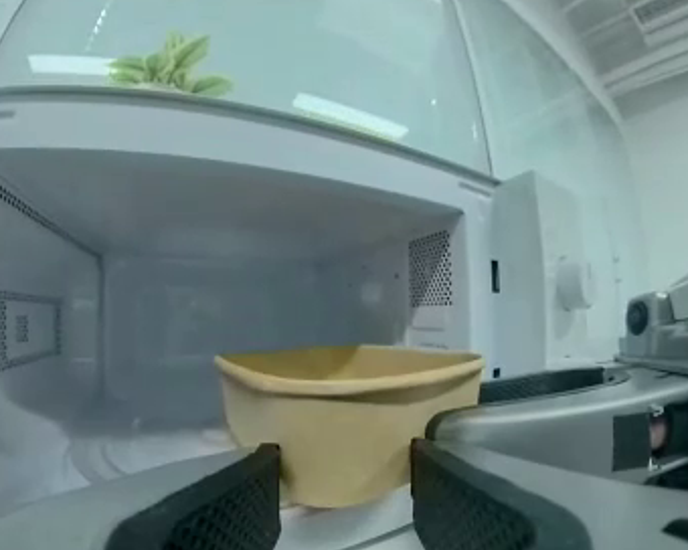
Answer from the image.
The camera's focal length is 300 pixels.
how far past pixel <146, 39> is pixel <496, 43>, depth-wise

I'd say 55.9 centimeters.

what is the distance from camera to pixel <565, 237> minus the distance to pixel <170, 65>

3.8 centimeters farther.

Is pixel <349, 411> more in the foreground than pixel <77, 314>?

Yes

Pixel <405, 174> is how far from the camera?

Somewhere near 17.8 centimeters.

